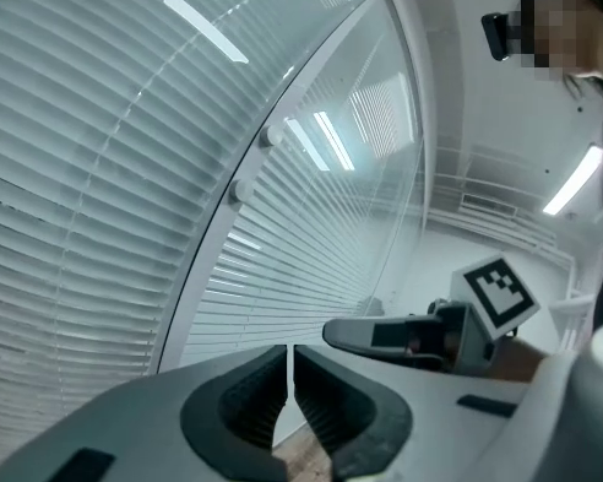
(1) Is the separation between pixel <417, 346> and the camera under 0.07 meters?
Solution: no
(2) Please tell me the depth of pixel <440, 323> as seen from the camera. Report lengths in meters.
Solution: It's 0.120 meters away.
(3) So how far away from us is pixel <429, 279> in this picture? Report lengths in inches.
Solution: Depth: 126.9 inches.
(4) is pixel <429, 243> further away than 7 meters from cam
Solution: no
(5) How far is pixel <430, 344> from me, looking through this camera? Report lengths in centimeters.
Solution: The camera is 11.9 centimeters from pixel <430, 344>.
